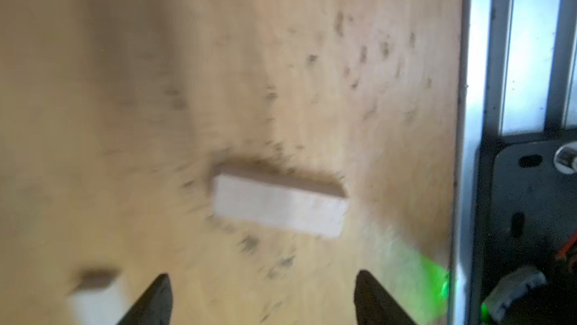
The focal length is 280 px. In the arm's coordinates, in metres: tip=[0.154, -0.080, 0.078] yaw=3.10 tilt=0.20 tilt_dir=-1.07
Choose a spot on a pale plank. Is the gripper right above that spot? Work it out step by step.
Pale plank: pixel (278, 204)
Where the gripper would land: (269, 198)
Gap right in the image ≈ 0.005 m
Gap up in the image ≈ -0.003 m
Image right, in the arm's axes = (cos(yaw), sin(yaw)) = (cos(3.10), sin(3.10)) = (-0.999, 0.042)
Image up, in the arm's axes = (-sin(yaw), cos(yaw)) = (-0.042, -0.999)
Move = gap right × image right + gap up × image up = 0.005 × (-0.999, 0.042) + (-0.003) × (-0.042, -0.999) = (-0.005, 0.003) m
Goal = tip + move = (0.154, -0.080) + (-0.005, 0.003) = (0.149, -0.077) m
Length of the move = √((-0.005)² + 0.003²) = 0.006 m
Lined up (within 0.02 m)? 0.006 < 0.02, so yes
